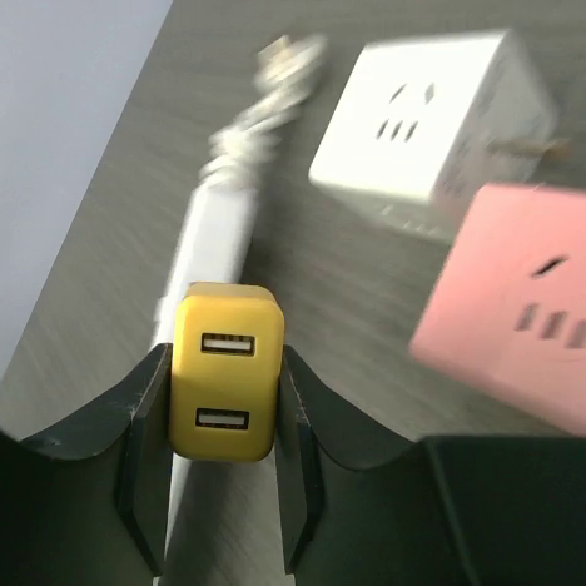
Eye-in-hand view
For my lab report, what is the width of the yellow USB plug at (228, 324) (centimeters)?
The yellow USB plug at (228, 324): about 2.5 cm.
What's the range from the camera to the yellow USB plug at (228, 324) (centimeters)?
The yellow USB plug at (228, 324) sits about 11.3 cm away.
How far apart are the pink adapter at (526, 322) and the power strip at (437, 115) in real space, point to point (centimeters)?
They're about 7.7 cm apart.
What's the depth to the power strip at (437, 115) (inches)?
It's about 6.4 in away.
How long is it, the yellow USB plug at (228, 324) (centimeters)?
I'd say 4.2 cm.
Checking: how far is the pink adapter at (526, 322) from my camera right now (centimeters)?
Approximately 12.5 cm.
